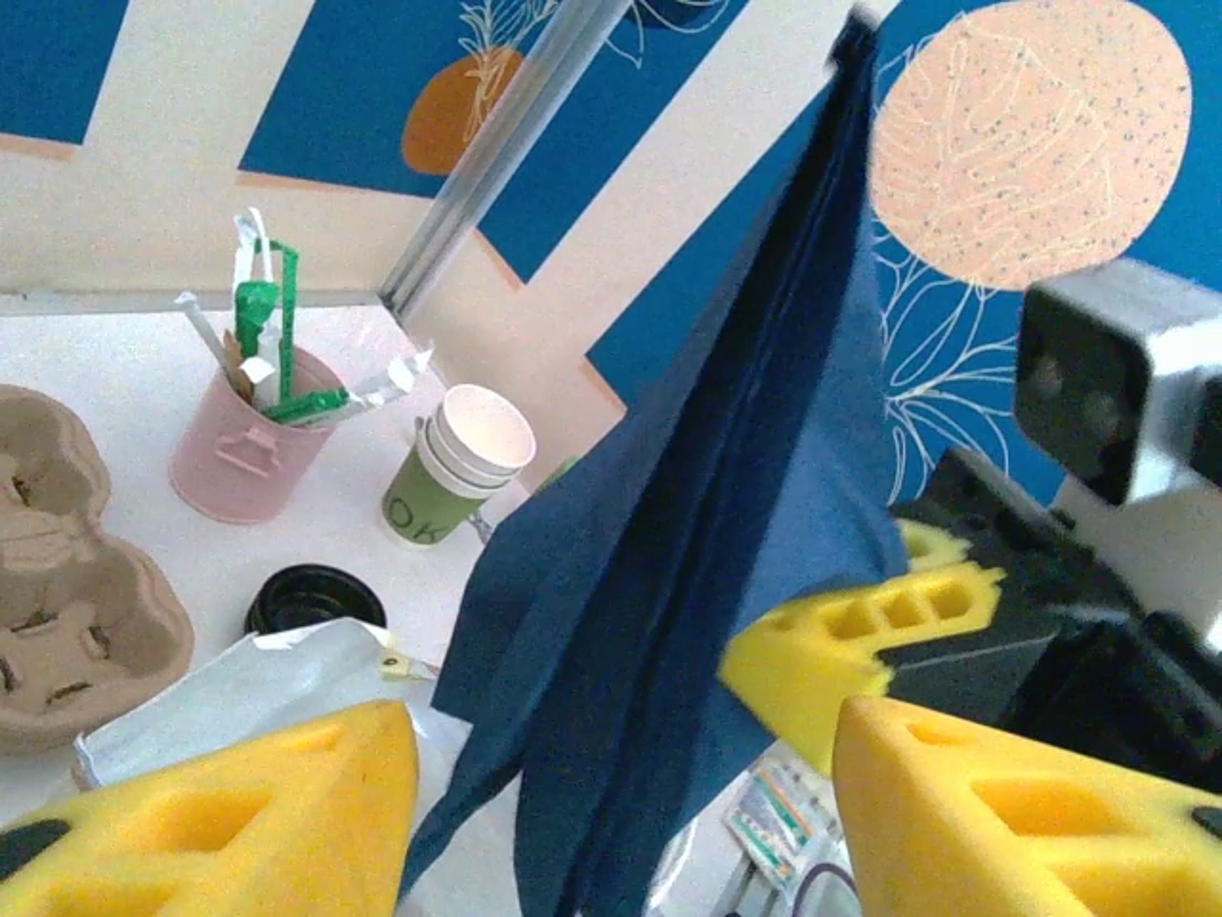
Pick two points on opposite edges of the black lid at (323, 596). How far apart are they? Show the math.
Real size ≈ 8.4 cm
Edges: (254, 601), (373, 593)
Size in pixels = √((373 − 254)² + (601 − 593)²) = 119 px
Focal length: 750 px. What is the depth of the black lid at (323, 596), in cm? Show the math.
Depth = focal length × real size ÷ size in pixels = 750 × 8.4 ÷ 119 = 52.9 cm
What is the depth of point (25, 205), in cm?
55.4
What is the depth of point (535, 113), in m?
0.817
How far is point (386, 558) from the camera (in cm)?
65.0
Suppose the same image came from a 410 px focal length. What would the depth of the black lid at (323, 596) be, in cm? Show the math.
Depth = focal length × real size ÷ size in pixels = 410 × 8.4 ÷ 119 = 28.9 cm
